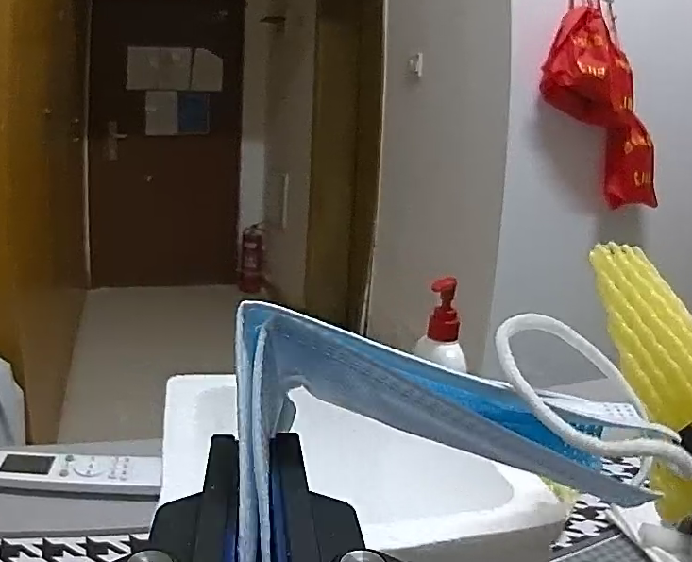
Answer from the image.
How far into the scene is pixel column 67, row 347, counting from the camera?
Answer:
2338 mm.
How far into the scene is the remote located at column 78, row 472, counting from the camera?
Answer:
457 mm.
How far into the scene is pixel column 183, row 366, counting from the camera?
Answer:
2612 mm.
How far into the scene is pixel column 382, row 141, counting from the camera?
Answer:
2237 mm.
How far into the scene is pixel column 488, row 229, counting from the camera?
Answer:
1638 mm.
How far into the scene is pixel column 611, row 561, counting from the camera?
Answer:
421 mm.
